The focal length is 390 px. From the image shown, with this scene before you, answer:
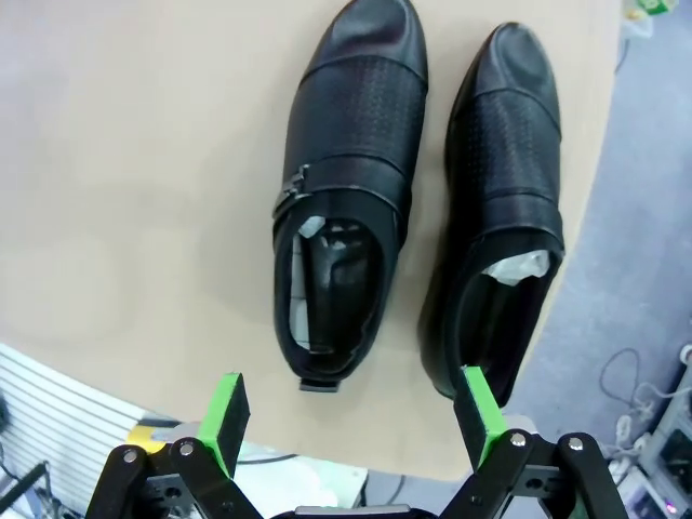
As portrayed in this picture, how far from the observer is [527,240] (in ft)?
0.653

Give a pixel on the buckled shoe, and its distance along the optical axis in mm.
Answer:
[344,195], 197 mm

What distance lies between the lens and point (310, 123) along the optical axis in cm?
22.8

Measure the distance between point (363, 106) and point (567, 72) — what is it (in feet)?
0.626

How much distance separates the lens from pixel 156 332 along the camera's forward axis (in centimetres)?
32.3

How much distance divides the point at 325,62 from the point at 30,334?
15.94 inches

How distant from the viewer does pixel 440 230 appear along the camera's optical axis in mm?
298

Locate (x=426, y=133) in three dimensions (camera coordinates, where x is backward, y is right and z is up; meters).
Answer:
(-0.279, 0.061, 0.101)

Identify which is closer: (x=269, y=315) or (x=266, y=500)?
(x=269, y=315)

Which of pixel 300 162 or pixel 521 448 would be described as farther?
pixel 300 162

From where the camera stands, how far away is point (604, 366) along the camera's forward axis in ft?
4.426

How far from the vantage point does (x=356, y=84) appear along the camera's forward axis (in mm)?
223

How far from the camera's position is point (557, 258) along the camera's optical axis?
0.686 ft

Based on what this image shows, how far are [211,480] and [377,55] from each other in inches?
9.58

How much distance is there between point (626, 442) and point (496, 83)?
205.3cm

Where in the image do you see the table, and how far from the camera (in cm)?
(131, 162), 28.4 cm

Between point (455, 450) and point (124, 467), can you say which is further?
point (455, 450)

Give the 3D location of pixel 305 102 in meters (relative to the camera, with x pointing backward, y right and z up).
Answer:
(-0.238, -0.026, 0.107)

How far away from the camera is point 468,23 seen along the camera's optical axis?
0.835ft
